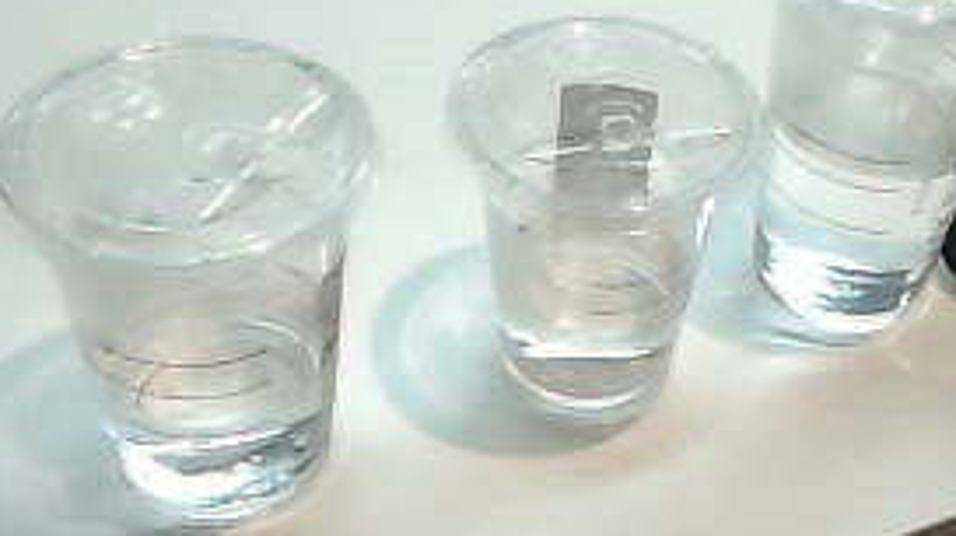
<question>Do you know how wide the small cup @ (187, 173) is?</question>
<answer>0.082 m.</answer>
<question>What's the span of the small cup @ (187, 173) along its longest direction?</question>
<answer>0.138 m.</answer>
